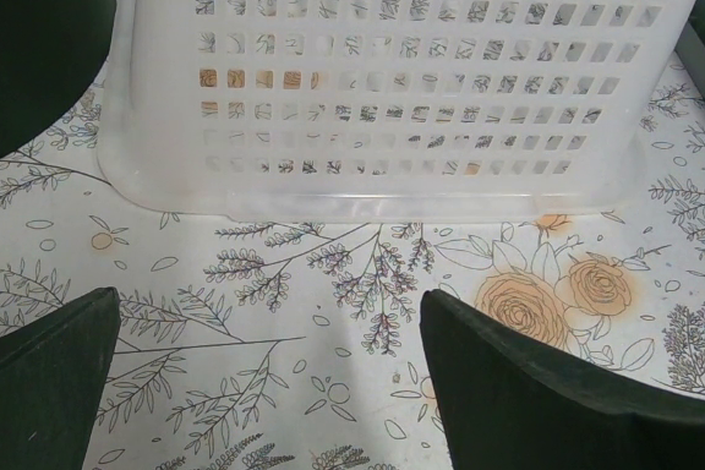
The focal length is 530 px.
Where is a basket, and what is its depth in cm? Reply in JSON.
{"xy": [408, 75], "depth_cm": 19.6}
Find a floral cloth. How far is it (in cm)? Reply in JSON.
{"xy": [267, 414], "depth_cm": 19.4}
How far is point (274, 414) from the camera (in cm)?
19.4
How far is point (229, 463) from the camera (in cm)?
18.5
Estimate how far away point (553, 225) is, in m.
0.240
